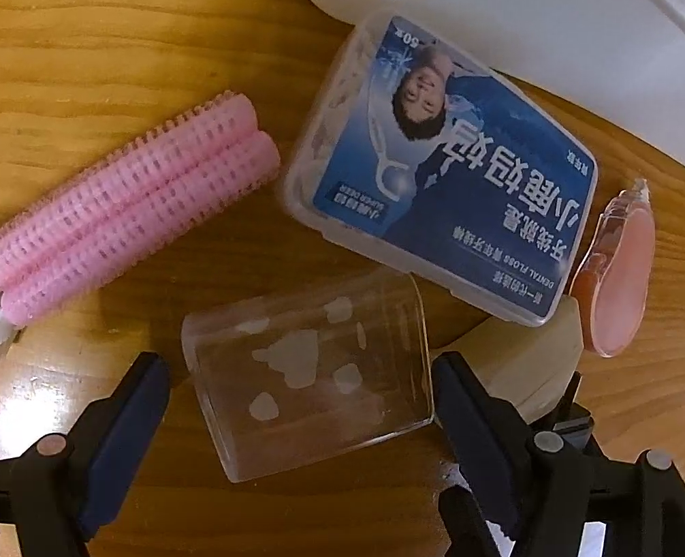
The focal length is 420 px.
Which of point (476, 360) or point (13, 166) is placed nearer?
point (13, 166)

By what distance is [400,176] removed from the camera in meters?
0.092

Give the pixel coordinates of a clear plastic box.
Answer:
(310,380)

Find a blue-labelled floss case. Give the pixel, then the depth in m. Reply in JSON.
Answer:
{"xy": [446, 189], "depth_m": 0.096}

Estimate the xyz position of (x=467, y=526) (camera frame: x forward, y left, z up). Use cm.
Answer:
(12.4, -4.6, -8.7)

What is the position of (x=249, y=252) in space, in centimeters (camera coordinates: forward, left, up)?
(11.8, 2.7, 0.7)

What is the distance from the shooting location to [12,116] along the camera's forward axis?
3.49 inches

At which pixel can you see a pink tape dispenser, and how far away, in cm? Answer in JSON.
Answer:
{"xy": [616, 271], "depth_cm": 14.9}

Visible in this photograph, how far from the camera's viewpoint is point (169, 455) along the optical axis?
0.399ft

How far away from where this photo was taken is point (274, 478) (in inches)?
5.30

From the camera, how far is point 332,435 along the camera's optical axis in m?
0.114

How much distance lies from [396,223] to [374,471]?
10.0 cm

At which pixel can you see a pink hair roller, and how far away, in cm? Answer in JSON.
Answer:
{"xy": [133, 209], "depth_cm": 8.7}

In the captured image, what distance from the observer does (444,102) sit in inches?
3.63

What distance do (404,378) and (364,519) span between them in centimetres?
7.7

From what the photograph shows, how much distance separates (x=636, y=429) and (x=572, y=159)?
213 mm

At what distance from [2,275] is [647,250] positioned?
23.8cm

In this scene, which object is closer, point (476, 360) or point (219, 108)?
point (219, 108)

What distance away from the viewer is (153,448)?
0.120m

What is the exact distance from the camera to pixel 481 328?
0.137 metres
